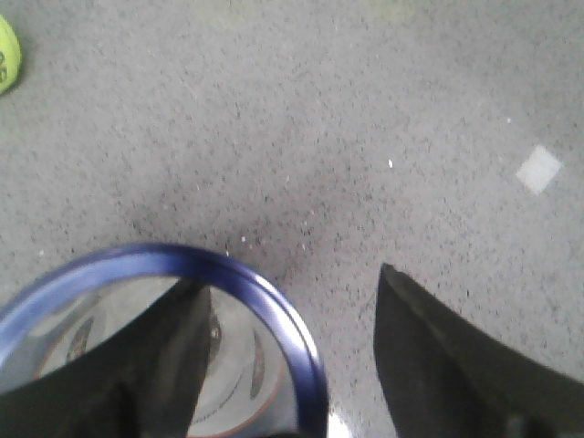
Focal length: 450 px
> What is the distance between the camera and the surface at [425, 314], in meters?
0.09 m
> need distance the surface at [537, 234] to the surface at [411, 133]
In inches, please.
5 in
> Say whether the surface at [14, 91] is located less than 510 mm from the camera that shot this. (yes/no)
Yes
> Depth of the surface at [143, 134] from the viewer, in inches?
13 in
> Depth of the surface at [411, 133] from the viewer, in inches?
15 in
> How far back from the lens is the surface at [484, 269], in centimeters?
34 cm
